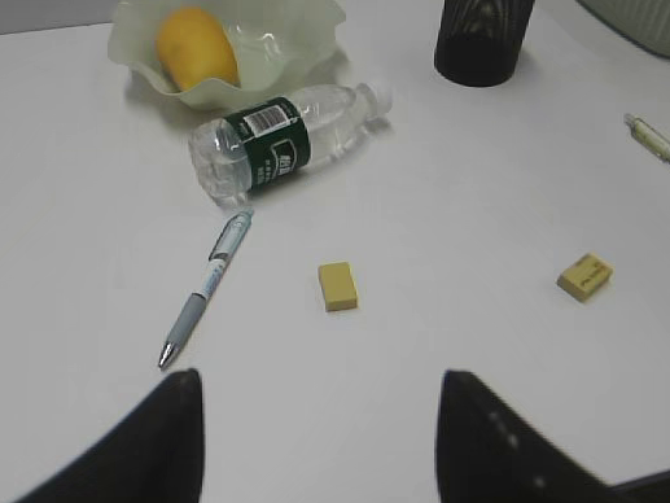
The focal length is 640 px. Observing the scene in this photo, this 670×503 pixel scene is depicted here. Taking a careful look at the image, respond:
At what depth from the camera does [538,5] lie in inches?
28.03

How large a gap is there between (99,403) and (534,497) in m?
0.345

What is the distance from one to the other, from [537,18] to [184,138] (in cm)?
40.4

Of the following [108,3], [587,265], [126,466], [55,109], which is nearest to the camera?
[126,466]

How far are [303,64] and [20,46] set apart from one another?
297 millimetres

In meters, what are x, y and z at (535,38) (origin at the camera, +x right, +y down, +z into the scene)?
(0.205, -0.219, 0.667)

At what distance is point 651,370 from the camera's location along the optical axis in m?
0.411

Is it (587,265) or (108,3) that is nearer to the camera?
(587,265)

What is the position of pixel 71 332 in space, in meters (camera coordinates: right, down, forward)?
(-0.170, 0.052, 0.408)

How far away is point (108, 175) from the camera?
506mm

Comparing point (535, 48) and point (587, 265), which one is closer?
point (587, 265)

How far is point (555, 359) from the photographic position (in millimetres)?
412

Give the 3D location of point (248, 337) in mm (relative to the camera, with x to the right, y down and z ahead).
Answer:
(-56, 56, 412)

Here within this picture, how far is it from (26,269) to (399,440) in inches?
11.02

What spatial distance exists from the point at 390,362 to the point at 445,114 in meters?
0.266

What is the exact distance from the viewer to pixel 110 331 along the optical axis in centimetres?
41.0

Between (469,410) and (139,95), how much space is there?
21.45 inches

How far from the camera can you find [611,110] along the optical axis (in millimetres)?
589

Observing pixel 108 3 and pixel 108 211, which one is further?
pixel 108 3

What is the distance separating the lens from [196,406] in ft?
0.361

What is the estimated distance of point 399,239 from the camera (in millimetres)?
475

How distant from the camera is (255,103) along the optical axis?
0.540 meters

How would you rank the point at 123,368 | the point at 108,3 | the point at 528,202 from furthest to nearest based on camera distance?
the point at 108,3, the point at 528,202, the point at 123,368
